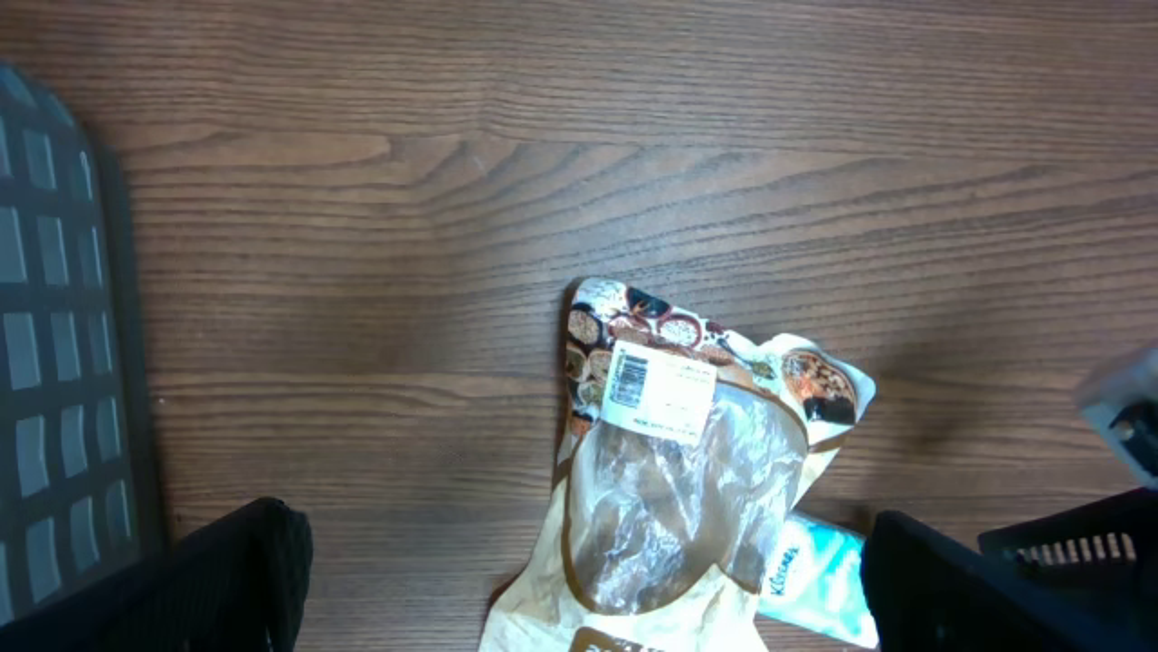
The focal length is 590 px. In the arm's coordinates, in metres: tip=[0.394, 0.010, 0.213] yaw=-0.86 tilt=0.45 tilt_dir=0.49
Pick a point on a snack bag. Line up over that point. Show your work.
Snack bag: at (713, 415)
Spot straight below the gripper: (538, 385)
Offset right in the picture ≈ 0.079 m
Offset up in the picture ≈ -0.009 m
Picture right, in the arm's axes = (cos(yaw), sin(yaw)) = (cos(-0.86), sin(-0.86)) = (0.652, -0.758)
Picture up, in the arm's axes = (-sin(yaw), cos(yaw)) = (0.758, 0.652)
Move = offset right * picture right + offset up * picture up = 0.079 * (0.652, -0.758) + (-0.009) * (0.758, 0.652) = (0.045, -0.066) m
New position = tip + move = (0.394, 0.010) + (0.045, -0.066) = (0.439, -0.056) m
Distance to move = sqrt(0.045^2 + (-0.066)^2) = 0.080 m
Lined up before the move (within 0.02 m)? 0.080 >= 0.02, so no
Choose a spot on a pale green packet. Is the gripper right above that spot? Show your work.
Pale green packet: at (815, 591)
Spot straight below the gripper: (538, 385)
Offset right in the picture ≈ 0.143 m
Offset up in the picture ≈ -0.105 m
Picture right, in the arm's axes = (cos(yaw), sin(yaw)) = (cos(-0.86), sin(-0.86)) = (0.652, -0.758)
Picture up, in the arm's axes = (-sin(yaw), cos(yaw)) = (0.758, 0.652)
Move = offset right * picture right + offset up * picture up = 0.143 * (0.652, -0.758) + (-0.105) * (0.758, 0.652) = (0.014, -0.177) m
New position = tip + move = (0.394, 0.010) + (0.014, -0.177) = (0.408, -0.167) m
Distance to move = sqrt(0.014^2 + (-0.177)^2) = 0.178 m
Lined up (within 0.02 m)? 0.178 >= 0.02, so no
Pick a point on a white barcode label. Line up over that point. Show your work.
White barcode label: at (661, 383)
Spot straight below the gripper: (538, 385)
Offset right in the picture ≈ 0.056 m
Offset up in the picture ≈ 0.006 m
Picture right, in the arm's axes = (cos(yaw), sin(yaw)) = (cos(-0.86), sin(-0.86)) = (0.652, -0.758)
Picture up, in the arm's axes = (-sin(yaw), cos(yaw)) = (0.758, 0.652)
Move = offset right * picture right + offset up * picture up = 0.056 * (0.652, -0.758) + 0.006 * (0.758, 0.652) = (0.041, -0.039) m
New position = tip + move = (0.394, 0.010) + (0.041, -0.039) = (0.435, -0.029) m
Distance to move = sqrt(0.041^2 + (-0.039)^2) = 0.057 m
Lined up before the move (within 0.02 m)? 0.057 >= 0.02, so no
